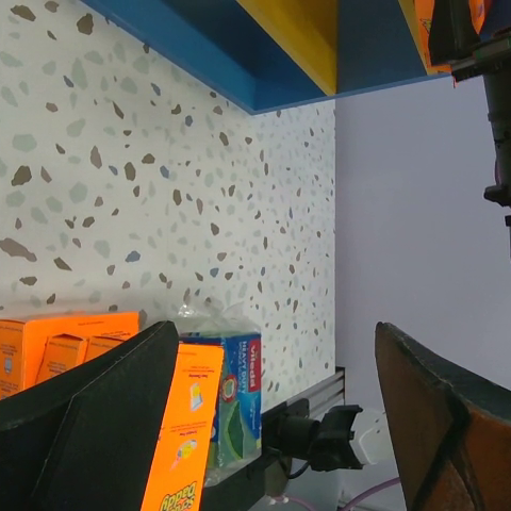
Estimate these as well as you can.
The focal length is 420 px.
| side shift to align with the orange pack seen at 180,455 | Left by 8 cm. |
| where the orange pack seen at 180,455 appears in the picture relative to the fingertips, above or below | Below. |
